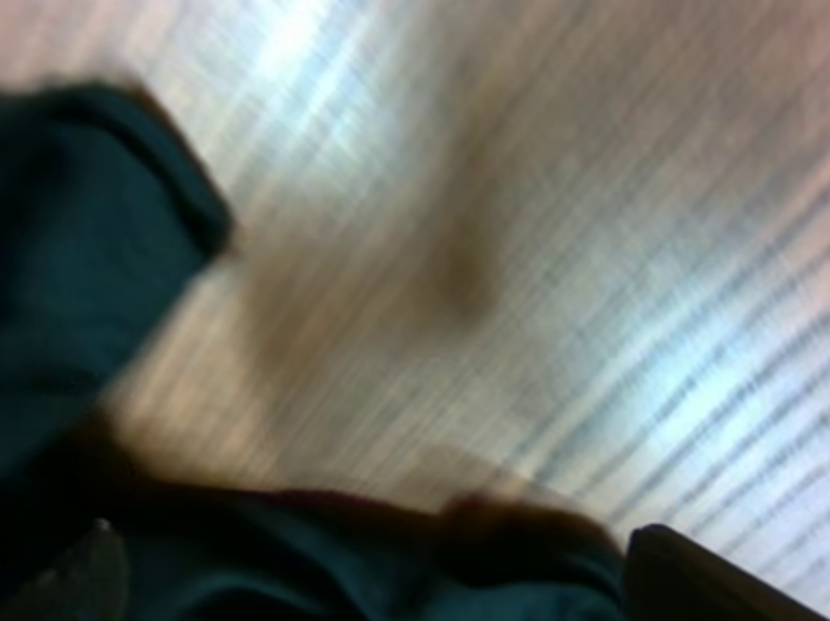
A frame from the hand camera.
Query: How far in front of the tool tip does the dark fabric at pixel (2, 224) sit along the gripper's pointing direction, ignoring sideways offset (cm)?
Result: 6.5 cm.
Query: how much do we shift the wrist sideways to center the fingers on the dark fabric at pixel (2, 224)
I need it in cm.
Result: 8.6 cm left.
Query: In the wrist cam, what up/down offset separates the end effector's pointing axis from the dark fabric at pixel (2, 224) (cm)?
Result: 3.6 cm up.
